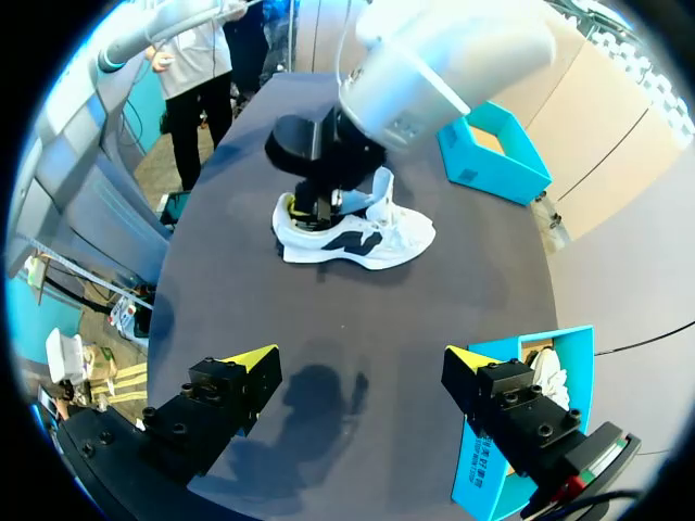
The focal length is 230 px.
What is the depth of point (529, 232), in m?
0.540
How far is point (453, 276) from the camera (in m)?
0.444
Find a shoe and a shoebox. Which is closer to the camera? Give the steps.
Shoe: at (382, 239), depth ≈ 37.4 cm
Shoebox: at (491, 156), depth ≈ 43.5 cm
Comparison: 37.4 < 43.5
Answer: shoe
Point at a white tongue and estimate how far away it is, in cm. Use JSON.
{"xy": [375, 211], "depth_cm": 34.1}
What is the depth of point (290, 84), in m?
0.644
